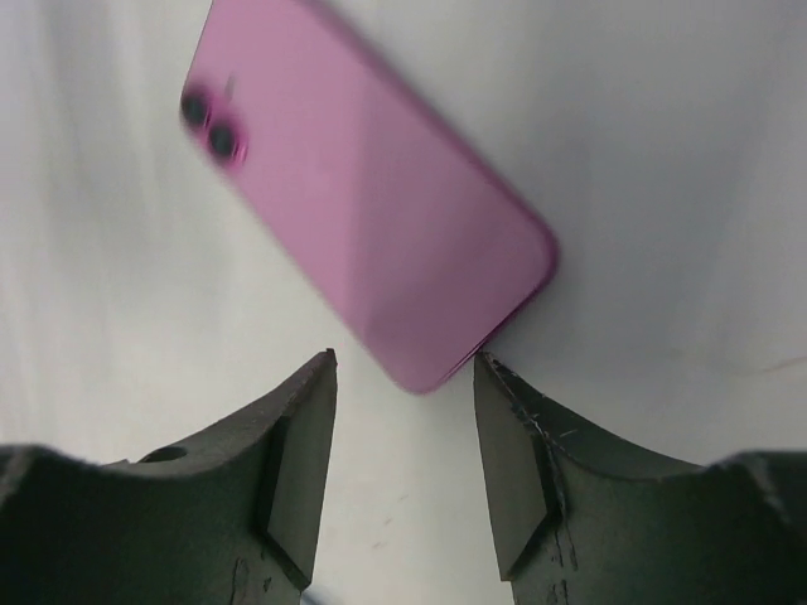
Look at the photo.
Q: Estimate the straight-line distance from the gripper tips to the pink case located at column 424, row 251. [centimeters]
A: 3.4 cm.
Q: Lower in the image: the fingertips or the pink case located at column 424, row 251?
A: The fingertips.
